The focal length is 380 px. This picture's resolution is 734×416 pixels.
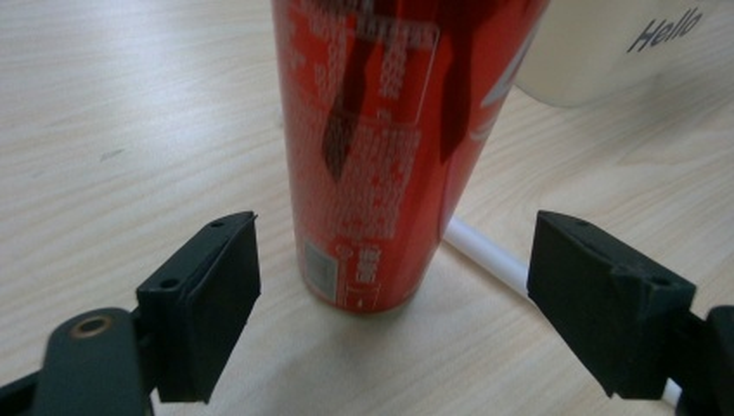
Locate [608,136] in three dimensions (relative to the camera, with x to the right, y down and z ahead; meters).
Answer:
(0.157, -0.047, 0.242)

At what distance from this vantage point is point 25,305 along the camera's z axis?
0.473 feet

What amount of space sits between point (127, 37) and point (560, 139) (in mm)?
299

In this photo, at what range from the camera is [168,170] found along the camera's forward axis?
191 millimetres

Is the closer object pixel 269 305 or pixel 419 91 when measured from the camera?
pixel 419 91

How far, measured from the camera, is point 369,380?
14.0 cm

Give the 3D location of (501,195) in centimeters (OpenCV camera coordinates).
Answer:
(7.2, -0.7, 20.2)

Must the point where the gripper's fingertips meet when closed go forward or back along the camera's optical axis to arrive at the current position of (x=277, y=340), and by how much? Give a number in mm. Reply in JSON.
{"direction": "forward", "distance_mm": 32}

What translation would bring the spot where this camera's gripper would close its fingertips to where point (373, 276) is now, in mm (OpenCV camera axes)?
(-8, 15, 13)

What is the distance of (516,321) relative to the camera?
0.159 metres

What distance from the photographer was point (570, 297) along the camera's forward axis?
8.2 centimetres

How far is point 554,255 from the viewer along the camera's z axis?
0.286 ft

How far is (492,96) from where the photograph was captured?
80 millimetres

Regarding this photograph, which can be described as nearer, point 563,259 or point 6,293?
point 563,259

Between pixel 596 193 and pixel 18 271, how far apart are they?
27.9cm

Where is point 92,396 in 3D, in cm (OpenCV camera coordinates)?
(-3.5, 2.4, 4.8)

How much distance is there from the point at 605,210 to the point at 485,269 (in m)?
0.084

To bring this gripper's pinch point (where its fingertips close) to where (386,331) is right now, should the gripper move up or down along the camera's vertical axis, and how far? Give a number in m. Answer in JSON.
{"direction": "down", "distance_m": 0.042}

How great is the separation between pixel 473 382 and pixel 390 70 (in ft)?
0.403

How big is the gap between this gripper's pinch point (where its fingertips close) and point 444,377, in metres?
0.067

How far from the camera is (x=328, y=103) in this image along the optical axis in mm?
81

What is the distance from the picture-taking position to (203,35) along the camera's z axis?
0.886ft

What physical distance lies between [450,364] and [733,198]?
20.6cm

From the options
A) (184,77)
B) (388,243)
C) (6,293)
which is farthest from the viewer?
(184,77)

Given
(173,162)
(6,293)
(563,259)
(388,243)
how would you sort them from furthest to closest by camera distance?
(173,162) → (6,293) → (388,243) → (563,259)

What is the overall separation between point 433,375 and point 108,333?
4.56 inches

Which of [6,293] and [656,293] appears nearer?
[656,293]
